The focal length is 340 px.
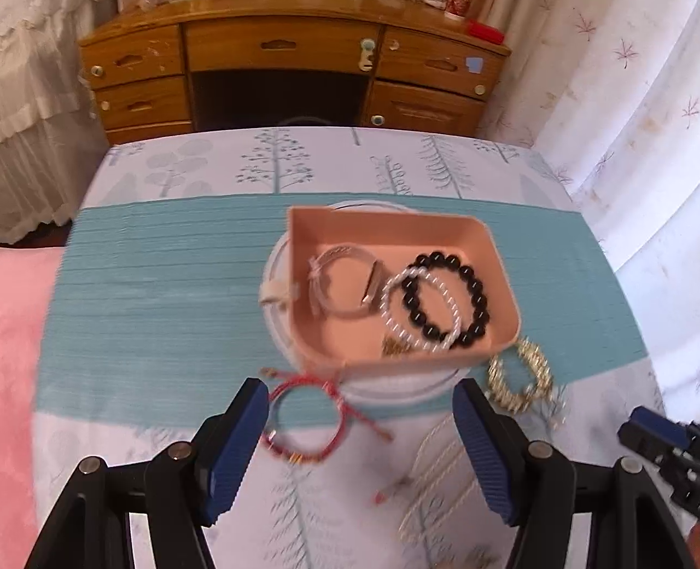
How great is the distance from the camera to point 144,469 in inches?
2.54

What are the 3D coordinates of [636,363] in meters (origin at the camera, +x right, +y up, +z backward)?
(0.342, -0.093, -0.284)

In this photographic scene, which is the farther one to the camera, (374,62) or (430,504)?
(374,62)

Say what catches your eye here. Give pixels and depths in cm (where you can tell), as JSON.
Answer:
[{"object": "pale strap watch", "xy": [341, 286], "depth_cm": 28.6}, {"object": "black bead bracelet", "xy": [477, 297]}, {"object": "white pearl bracelet", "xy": [418, 308]}]

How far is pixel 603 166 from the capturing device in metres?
0.463

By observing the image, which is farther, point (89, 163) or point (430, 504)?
point (89, 163)

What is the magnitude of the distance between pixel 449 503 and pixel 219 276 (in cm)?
26.2

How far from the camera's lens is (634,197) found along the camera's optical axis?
398 millimetres

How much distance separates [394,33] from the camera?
646 millimetres

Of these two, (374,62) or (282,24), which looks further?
(374,62)

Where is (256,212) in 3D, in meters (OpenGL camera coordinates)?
(-0.093, 0.072, -0.321)

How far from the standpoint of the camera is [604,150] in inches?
18.25

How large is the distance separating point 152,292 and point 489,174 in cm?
42.1

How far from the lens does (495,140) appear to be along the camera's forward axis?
81.0cm

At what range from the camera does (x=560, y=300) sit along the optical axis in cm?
31.5

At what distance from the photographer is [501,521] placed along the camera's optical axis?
0.194 metres

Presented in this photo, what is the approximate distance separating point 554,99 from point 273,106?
0.720 metres

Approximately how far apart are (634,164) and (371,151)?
449 mm
